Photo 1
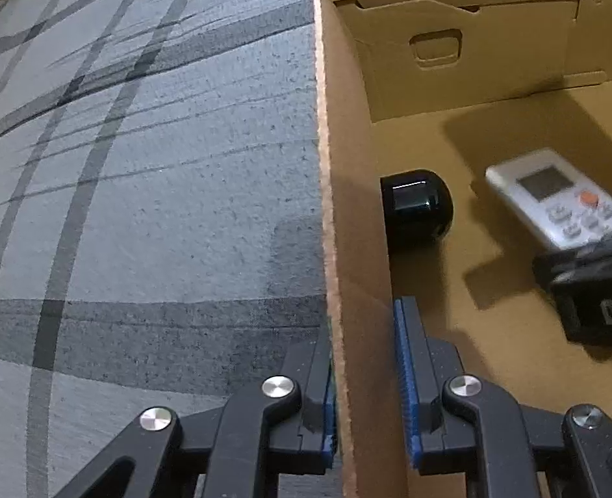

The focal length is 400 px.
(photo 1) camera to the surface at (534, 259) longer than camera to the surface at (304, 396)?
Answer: yes
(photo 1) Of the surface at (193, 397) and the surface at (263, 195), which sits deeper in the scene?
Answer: the surface at (263, 195)
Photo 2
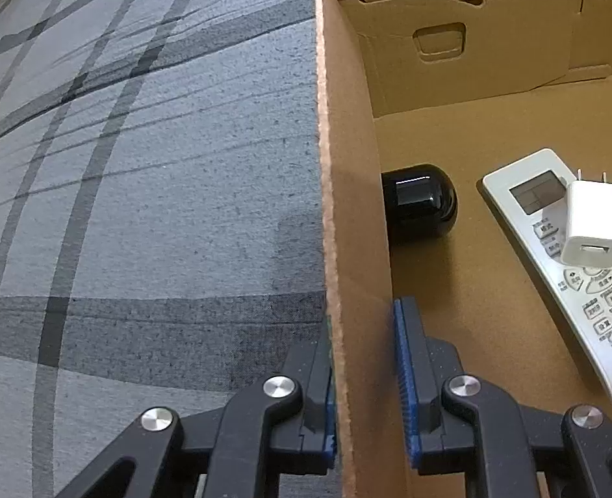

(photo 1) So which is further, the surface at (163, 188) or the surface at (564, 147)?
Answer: the surface at (163, 188)
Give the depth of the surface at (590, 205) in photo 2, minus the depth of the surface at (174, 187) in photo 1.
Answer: -143 mm
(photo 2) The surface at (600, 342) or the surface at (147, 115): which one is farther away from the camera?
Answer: the surface at (147, 115)
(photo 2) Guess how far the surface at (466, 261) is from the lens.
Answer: 190 mm
